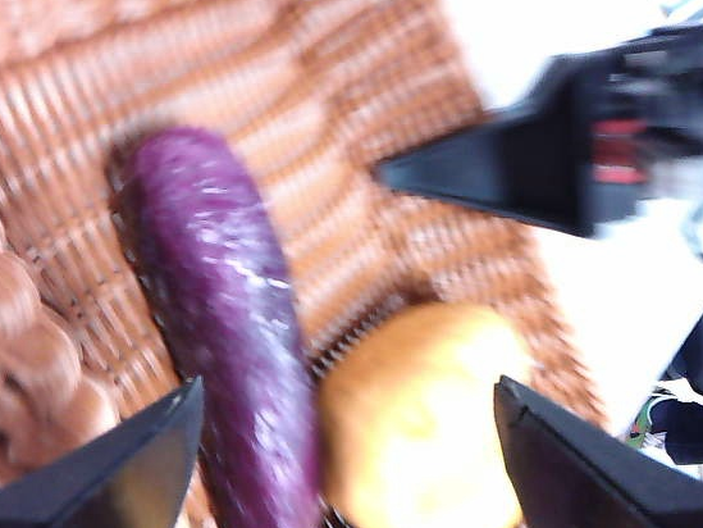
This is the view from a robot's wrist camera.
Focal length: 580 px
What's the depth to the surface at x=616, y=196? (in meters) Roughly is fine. approx. 0.21 m
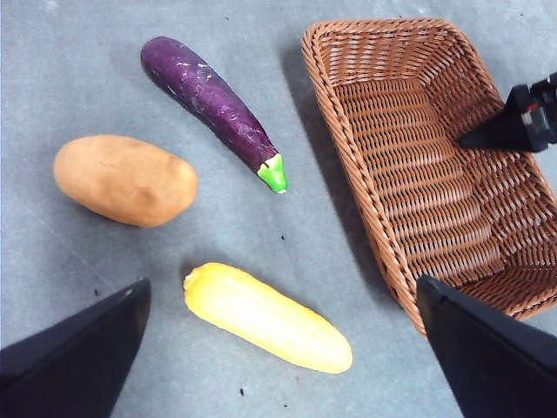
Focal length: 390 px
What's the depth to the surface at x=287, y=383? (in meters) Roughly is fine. approx. 0.30 m
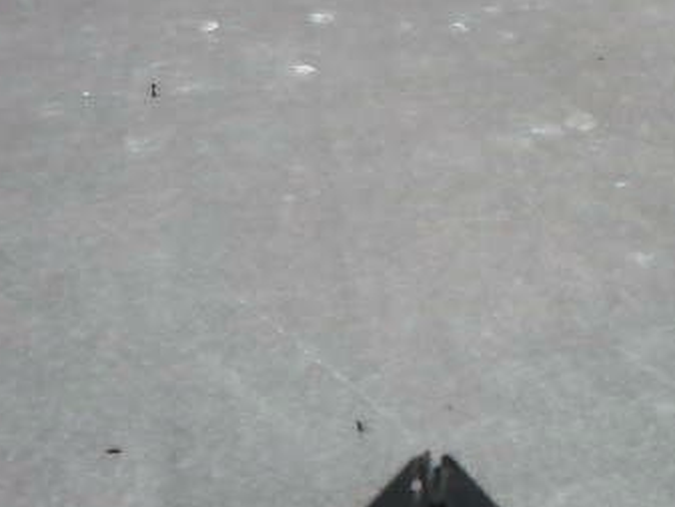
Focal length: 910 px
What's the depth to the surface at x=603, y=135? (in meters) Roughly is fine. approx. 0.42 m
